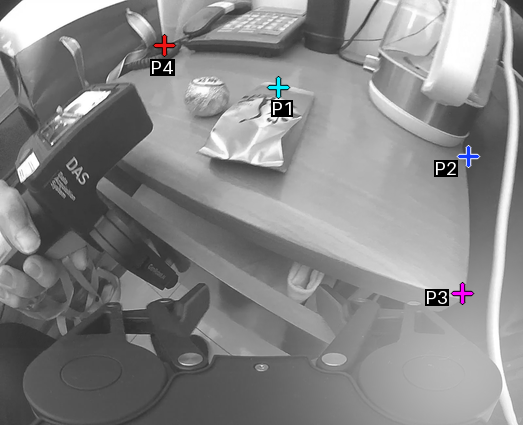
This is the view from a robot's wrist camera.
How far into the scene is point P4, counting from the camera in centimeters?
Somewhere near 27.9 centimetres.
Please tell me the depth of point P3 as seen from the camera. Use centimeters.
Approximately 11.6 centimetres.
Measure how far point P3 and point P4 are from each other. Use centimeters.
Around 46.7 centimetres.
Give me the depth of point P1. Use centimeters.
21.9 centimetres from the camera.
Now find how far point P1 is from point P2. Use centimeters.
approx 21.7 centimetres
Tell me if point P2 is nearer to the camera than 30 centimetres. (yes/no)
Yes
